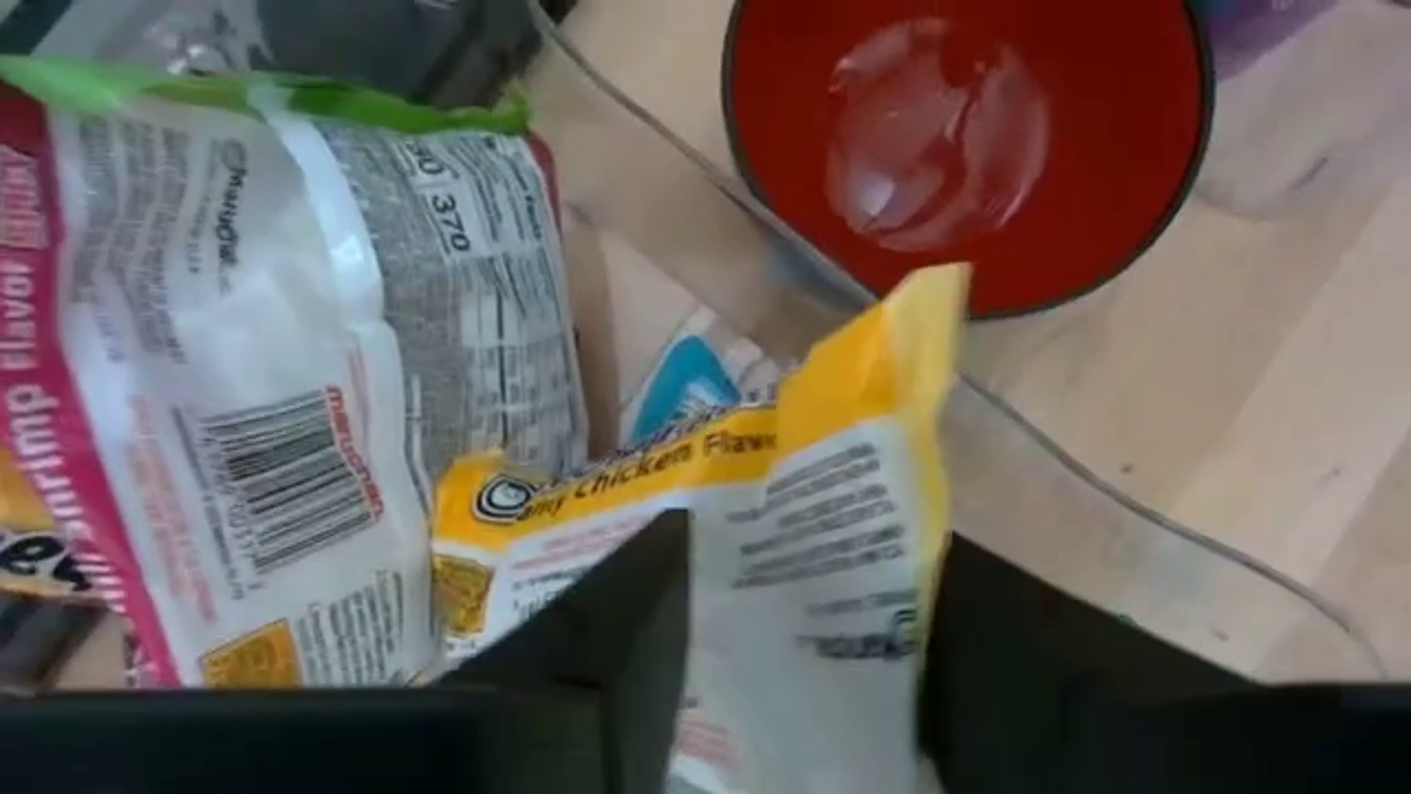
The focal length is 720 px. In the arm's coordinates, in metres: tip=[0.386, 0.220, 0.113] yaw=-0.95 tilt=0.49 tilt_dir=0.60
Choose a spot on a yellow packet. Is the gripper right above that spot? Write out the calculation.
Yellow packet: pixel (759, 561)
Where the gripper would land: (777, 528)
Error right in the image: about -0.004 m
Error up in the image: about -0.003 m
Image right, in the arm's axes = (cos(yaw), sin(yaw)) = (cos(-0.95), sin(-0.95)) = (0.582, -0.813)
Image up, in the arm's axes = (-sin(yaw), cos(yaw)) = (0.813, 0.582)
Move = error right * image right + error up * image up = -0.004 * (0.582, -0.813) + (-0.003) * (0.813, 0.582) = (-0.005, 0.002) m
Goal = tip + move = (0.386, 0.220) + (-0.005, 0.002) = (0.381, 0.222) m
Distance to move = sqrt((-0.005)^2 + 0.002^2) = 0.005 m
Lined up (within 0.02 m)? 0.005 < 0.02, so yes
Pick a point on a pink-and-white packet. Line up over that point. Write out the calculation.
Pink-and-white packet: pixel (243, 398)
Where the gripper would land: (777, 528)
Error right in the image: about -0.090 m
Error up in the image: about 0.022 m
Image right, in the arm's axes = (cos(yaw), sin(yaw)) = (cos(-0.95), sin(-0.95)) = (0.582, -0.813)
Image up, in the arm's axes = (-sin(yaw), cos(yaw)) = (0.813, 0.582)
Move = error right * image right + error up * image up = -0.090 * (0.582, -0.813) + 0.022 * (0.813, 0.582) = (-0.034, 0.086) m
Goal = tip + move = (0.386, 0.220) + (-0.034, 0.086) = (0.352, 0.306) m
Distance to move = sqrt((-0.034)^2 + 0.086^2) = 0.092 m
Lined up already (within 0.02 m)? 0.092 >= 0.02, so no
